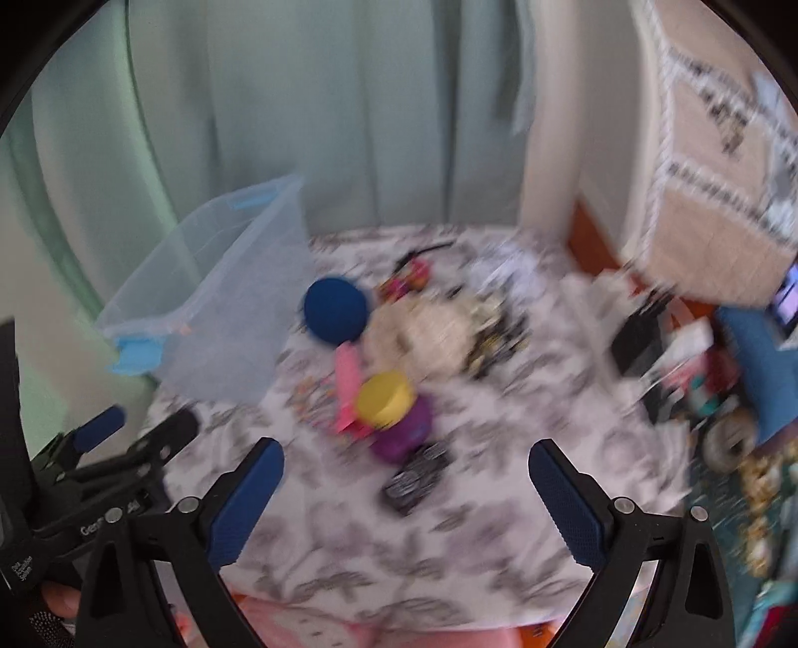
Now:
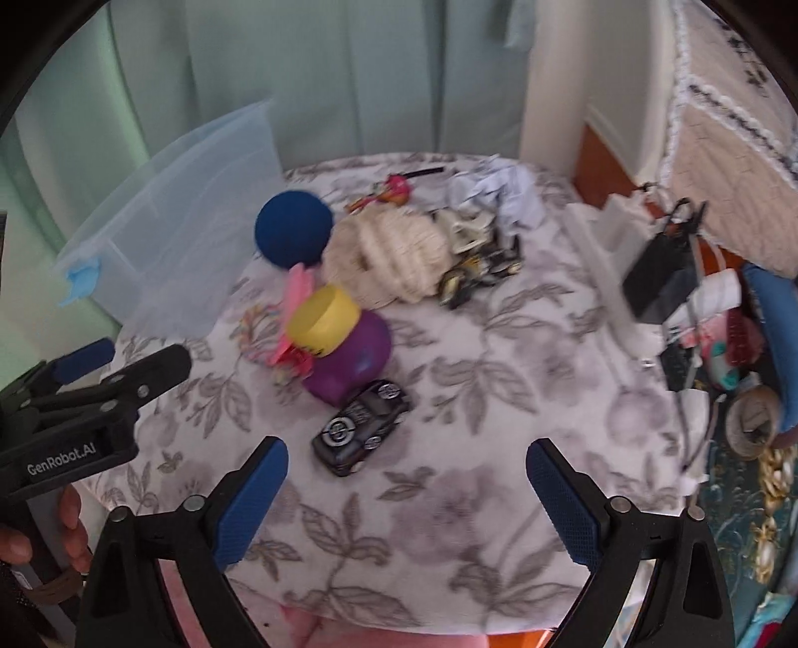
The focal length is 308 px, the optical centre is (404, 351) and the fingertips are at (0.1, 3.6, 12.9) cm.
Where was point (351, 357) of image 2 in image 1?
[408, 428]
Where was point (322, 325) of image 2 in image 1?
[389, 408]
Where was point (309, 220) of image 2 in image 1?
[352, 305]
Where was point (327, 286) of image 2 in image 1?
[378, 368]
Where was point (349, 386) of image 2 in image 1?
[406, 450]
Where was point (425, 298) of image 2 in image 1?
[455, 373]
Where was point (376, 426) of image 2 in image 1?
[428, 478]
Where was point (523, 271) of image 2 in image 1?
[530, 342]
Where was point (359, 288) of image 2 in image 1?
[404, 369]
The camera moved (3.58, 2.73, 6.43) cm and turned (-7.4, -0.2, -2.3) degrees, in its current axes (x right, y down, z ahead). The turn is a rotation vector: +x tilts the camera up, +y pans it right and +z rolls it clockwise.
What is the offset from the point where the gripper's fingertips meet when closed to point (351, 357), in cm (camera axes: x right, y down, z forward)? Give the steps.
Same point in image 1: (408, 428)
Lens distortion: small
With the camera's turn undone = (408, 428) rotated by (7.4, 0.2, 2.3) degrees = (407, 387)
Shift in x = 407 − 351 = 56 px
Pixels from centre = 407 − 404 = 3 px
Depth = (focal length × move right − pixels from centre × move ahead) ÷ shift = (308 × 3.58 − 3 × 6.43) ÷ 56 = (1102.64 − 19.29) ÷ 56 = 1083.35 ÷ 56 = 19.3 cm
Right of the camera = (x − centre x) × depth ÷ focal length = (351 − 404) × 19.3 ÷ 308 = -3.3 cm
Down from the camera = (y − centre y) × depth ÷ focal length = (357 − 351) × 19.3 ÷ 308 = 0.4 cm
Offset = (right, down, depth) − fingertips = (-3.3, 0.4, 19.3) − (0.1, 3.6, 12.9) = (-3.4, -3.2, 6.4) cm
Would closing now pinch that exact spot? no
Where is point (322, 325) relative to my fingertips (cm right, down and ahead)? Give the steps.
Same point in image 1: (389, 408)
Lens distortion: small
With the camera's turn undone = (389, 408) rotated by (7.4, 0.2, 2.3) degrees = (389, 367)
Shift in x = 389 − 322 = 67 px
Pixels from centre = 389 − 404 = -15 px
Depth = (focal length × move right − pixels from centre × move ahead) ÷ shift = (308 × 3.58 − (-15) × 6.43) ÷ 67 = (1102.64 − (-96.45)) ÷ 67 = 1199.09 ÷ 67 = 17.9 cm
Right of the camera = (x − centre x) × depth ÷ focal length = (322 − 404) × 17.9 ÷ 308 = -4.8 cm
Down from the camera = (y − centre y) × depth ÷ focal length = (325 − 351) × 17.9 ÷ 308 = -1.5 cm
Offset = (right, down, depth) − fingertips = (-4.8, -1.5, 17.9) − (0.1, 3.6, 12.9) = (-4.9, -5.1, 5.0) cm
Would closing now pinch that exact spot? no
